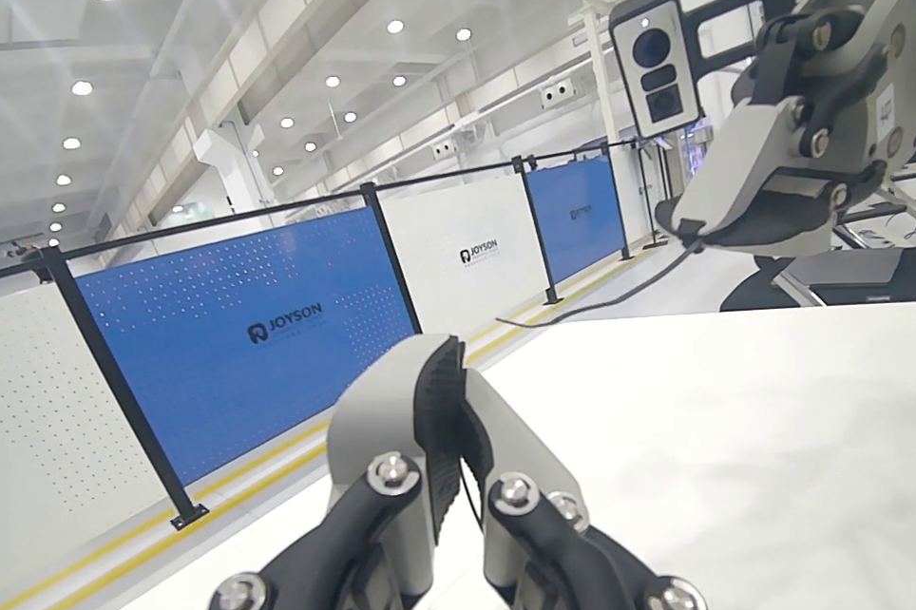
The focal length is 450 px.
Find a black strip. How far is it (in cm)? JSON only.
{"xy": [188, 511], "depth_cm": 185.1}
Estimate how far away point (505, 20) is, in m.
5.195
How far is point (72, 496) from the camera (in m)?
1.655
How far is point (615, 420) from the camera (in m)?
0.435
